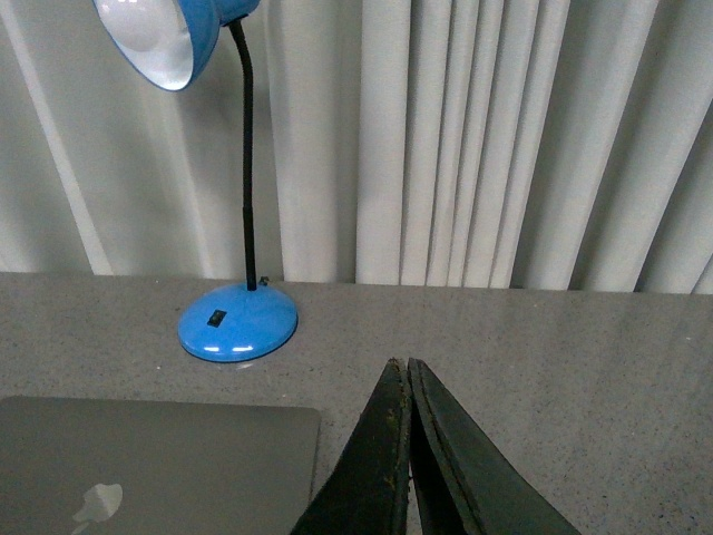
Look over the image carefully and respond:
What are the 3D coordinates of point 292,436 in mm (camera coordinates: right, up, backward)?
(-56, -142, -385)

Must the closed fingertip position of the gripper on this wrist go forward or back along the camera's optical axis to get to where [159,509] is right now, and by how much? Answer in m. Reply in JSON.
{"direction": "forward", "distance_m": 0.227}

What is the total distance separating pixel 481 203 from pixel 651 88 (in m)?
0.22

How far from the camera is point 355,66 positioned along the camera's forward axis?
0.50 m

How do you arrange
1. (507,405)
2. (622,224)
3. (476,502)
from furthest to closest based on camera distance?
(622,224) > (507,405) > (476,502)

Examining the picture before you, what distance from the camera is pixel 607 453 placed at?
0.38 m

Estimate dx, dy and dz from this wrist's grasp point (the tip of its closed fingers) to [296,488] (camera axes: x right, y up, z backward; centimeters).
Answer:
(-5.5, -14.7, -24.5)

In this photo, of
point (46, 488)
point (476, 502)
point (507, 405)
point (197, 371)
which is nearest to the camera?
point (476, 502)

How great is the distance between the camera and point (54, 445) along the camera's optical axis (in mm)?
376

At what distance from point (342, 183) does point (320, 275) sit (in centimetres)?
13.4

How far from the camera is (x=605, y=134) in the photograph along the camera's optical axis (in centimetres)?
49.2

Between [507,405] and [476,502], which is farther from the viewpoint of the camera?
[507,405]

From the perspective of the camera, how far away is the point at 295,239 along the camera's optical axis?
58.6cm

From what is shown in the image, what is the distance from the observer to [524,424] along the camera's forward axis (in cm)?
41.1

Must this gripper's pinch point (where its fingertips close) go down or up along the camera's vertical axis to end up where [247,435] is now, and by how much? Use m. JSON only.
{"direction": "down", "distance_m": 0.119}

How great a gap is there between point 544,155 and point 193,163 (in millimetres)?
430

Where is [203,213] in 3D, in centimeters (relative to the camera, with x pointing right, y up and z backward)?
(-19.9, 7.7, -57.2)

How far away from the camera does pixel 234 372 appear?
46.6 centimetres

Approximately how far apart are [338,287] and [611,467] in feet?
1.22

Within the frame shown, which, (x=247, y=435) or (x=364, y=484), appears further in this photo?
(x=247, y=435)

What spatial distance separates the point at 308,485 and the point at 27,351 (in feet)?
1.21

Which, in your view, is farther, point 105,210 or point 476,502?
point 105,210

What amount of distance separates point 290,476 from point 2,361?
35.8cm

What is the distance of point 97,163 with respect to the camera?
550 mm

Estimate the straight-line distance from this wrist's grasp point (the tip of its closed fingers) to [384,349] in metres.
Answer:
0.41

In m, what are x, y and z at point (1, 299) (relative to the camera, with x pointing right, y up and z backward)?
(-0.467, -0.035, -0.577)

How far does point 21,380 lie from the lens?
45.1 centimetres
